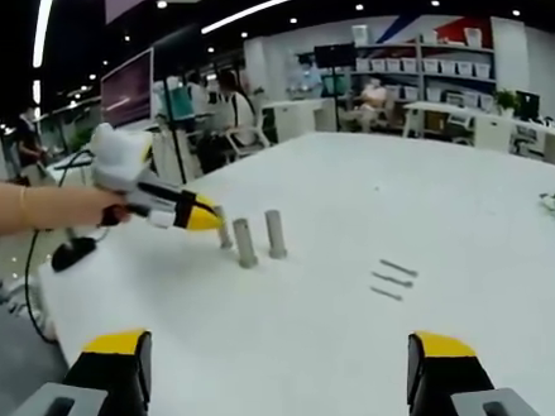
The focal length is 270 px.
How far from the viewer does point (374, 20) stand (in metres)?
4.377

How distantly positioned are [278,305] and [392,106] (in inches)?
176.94

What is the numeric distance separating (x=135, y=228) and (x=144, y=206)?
9.82 inches

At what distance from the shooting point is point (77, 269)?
371 millimetres

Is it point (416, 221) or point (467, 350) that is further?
point (416, 221)

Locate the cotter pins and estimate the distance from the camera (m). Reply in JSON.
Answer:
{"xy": [393, 280], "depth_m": 0.288}

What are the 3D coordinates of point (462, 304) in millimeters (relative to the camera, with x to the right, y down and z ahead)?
(203, 103, 229)

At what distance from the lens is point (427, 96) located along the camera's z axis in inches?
162.55

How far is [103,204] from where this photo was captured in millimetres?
281

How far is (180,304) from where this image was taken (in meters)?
0.292

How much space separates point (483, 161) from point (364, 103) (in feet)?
12.647

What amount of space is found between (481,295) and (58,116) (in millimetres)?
5985

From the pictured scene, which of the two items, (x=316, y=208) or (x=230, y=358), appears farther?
(x=316, y=208)

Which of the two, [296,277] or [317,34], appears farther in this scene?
[317,34]

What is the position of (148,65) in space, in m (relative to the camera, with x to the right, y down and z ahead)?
(-0.373, -0.424, 0.640)

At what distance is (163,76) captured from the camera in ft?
5.822

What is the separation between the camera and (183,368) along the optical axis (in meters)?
0.207

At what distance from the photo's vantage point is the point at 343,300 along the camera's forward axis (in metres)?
0.272
